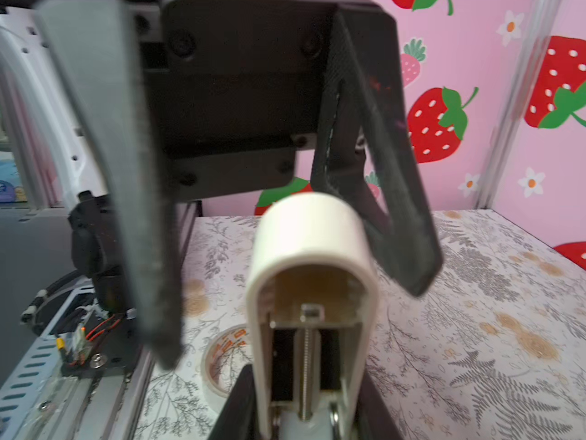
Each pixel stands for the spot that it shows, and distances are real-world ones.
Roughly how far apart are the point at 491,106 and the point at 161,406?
83.7cm

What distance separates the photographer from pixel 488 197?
78.4 centimetres

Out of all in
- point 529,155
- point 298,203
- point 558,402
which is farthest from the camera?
point 529,155

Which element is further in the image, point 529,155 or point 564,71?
point 529,155

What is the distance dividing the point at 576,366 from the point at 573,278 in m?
0.22

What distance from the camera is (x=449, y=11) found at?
599 mm

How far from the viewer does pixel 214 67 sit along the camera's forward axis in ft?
0.32

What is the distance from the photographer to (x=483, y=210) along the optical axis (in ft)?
2.41

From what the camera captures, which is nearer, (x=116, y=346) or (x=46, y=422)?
(x=46, y=422)

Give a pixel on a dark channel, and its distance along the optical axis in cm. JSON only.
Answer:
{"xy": [284, 364], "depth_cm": 7.0}

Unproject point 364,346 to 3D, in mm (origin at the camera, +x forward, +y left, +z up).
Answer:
(61, -14, -23)

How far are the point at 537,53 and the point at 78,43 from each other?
2.865 ft

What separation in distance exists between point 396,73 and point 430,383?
1.150ft

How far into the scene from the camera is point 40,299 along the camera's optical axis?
404mm

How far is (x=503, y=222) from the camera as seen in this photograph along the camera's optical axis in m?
0.69

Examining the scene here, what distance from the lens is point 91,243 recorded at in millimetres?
328

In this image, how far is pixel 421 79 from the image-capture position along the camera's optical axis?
2.140ft

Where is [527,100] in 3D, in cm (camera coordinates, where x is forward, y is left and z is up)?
(67.4, -54.2, 25.9)

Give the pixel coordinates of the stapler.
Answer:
(311, 237)
